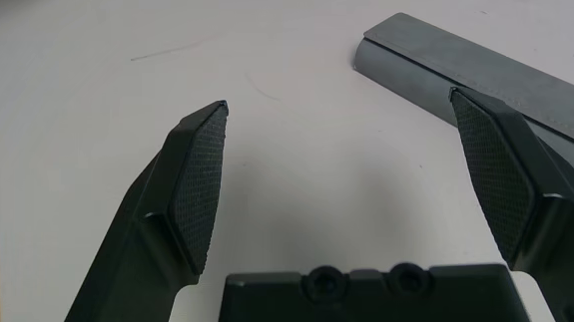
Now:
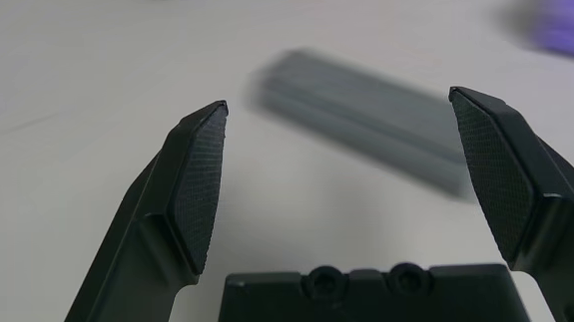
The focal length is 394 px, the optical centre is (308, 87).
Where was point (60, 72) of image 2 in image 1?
[172, 17]
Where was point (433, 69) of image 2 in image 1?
[536, 50]
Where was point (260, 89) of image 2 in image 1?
[354, 51]
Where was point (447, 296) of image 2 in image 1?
on the gripper
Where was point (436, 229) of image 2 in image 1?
hidden
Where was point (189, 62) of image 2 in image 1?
[286, 19]
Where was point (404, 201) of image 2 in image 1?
hidden
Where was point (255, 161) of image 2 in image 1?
[348, 116]
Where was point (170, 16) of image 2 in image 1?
out of view
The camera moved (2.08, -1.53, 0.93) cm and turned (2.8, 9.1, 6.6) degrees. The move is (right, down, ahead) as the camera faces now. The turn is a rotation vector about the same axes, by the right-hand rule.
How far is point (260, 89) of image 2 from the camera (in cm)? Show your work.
In image 1: (354, 51)
Lens distortion: small
Corrected for the turn = (354, 51) rotated by (-2.8, -9.1, -6.6) degrees = (288, 69)
Shift in x = 288 - 260 = 28 px
Pixels from centre = 288 - 308 = -20 px
Depth = (focal length * move right - pixels from centre * move ahead) / shift = (394 * 2.08 - (-20) * 0.93) / 28 = (819.52 - (-18.6)) / 28 = 838.12 / 28 = 29.9 cm
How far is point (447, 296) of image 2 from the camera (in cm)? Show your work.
In image 1: it moves with the camera, so can't triangulate
Depth: about 5.7 cm
